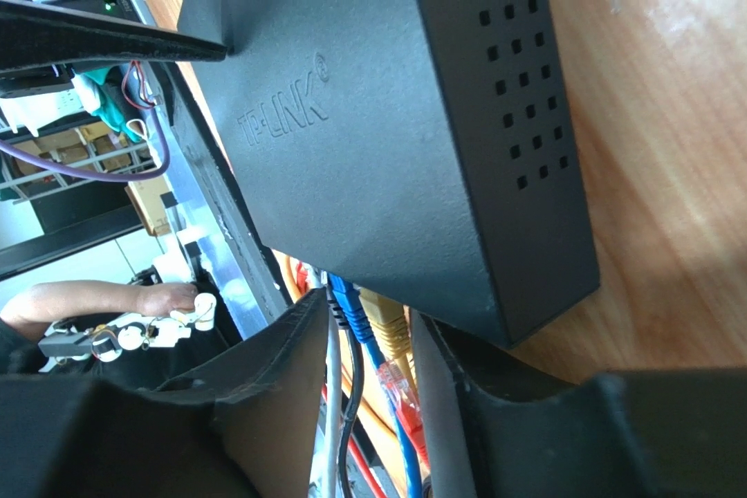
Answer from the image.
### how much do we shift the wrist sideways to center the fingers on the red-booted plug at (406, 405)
Right: 1.1 centimetres

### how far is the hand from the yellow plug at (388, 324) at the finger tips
1.2 centimetres

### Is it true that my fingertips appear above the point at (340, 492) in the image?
Yes

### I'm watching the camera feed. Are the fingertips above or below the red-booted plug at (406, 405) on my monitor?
Above

